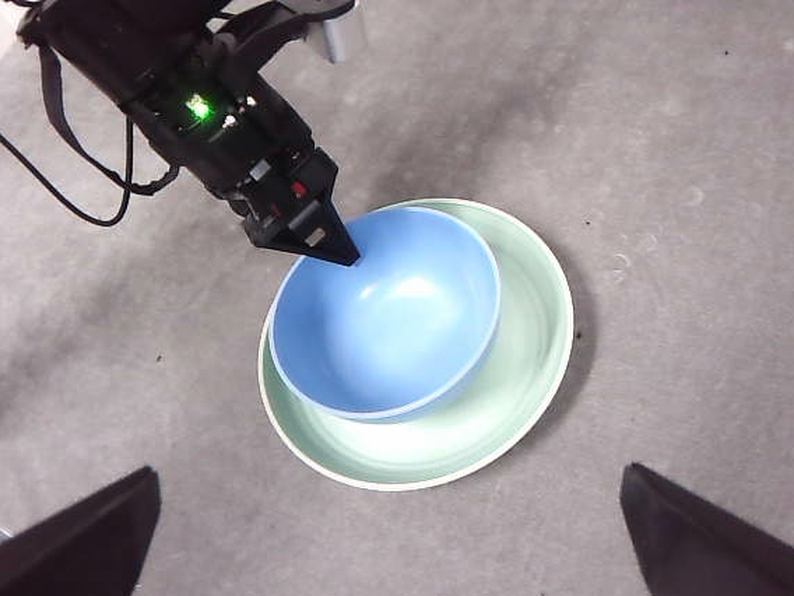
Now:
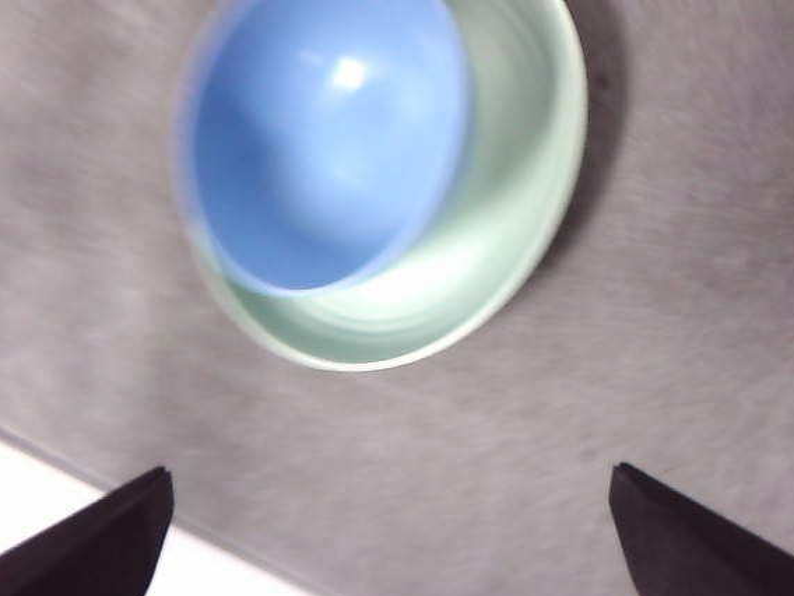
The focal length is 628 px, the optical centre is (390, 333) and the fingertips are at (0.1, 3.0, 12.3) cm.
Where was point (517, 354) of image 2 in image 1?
[497, 509]
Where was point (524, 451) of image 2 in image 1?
[491, 589]
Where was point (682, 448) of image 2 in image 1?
out of view
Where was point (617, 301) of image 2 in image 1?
[577, 480]
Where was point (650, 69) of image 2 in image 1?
[612, 336]
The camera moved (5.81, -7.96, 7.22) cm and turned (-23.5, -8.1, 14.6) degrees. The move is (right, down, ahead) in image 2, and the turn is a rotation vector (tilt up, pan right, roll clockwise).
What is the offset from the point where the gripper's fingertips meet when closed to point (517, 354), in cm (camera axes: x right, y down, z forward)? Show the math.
Same point in image 1: (497, 509)
Lens distortion: small
With the camera's turn undone = (497, 509) rotated by (23.5, 8.1, -14.6) degrees = (597, 206)
Parallax in y = 206 - 354 = -148 px
Pixels from centre = 206 - 333 = -127 px
Depth = (focal length * move down - pixels from centre * move ahead) / parallax = (628 * (-7.96) - (-127) * 7.22) / (-148) = (-4998.88 - (-916.94)) / (-148) = -4081.94 / (-148) = 27.6 cm
Right of the camera = (x - centre x) * depth / focal length = (517 - 390) * 27.6 / 628 = 5.6 cm
Down from the camera = (y - centre y) * depth / focal length = (354 - 333) * 27.6 / 628 = 0.9 cm
Offset = (right, down, depth) - fingertips = (5.6, 0.9, 27.6) - (0.1, 3.0, 12.3) = (5.5, -2.1, 15.3) cm
Between the fingers? no
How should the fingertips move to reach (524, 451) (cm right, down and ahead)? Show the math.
Same point in image 1: (491, 589)
Lens distortion: small
With the camera's turn undone = (491, 589) rotated by (23.5, 8.1, -14.6) degrees = (603, 282)
Parallax in y = 282 - 451 = -169 px
Pixels from centre = 282 - 333 = -51 px
Depth = (focal length * move down - pixels from centre * move ahead) / parallax = (628 * (-7.96) - (-51) * 7.22) / (-169) = (-4998.88 - (-368.22)) / (-169) = -4630.66 / (-169) = 27.4 cm
Right of the camera = (x - centre x) * depth / focal length = (524 - 390) * 27.4 / 628 = 5.8 cm
Down from the camera = (y - centre y) * depth / focal length = (451 - 333) * 27.4 / 628 = 5.1 cm
Offset = (right, down, depth) - fingertips = (5.8, 5.1, 27.4) - (0.1, 3.0, 12.3) = (5.7, 2.1, 15.1) cm
Between the fingers? no
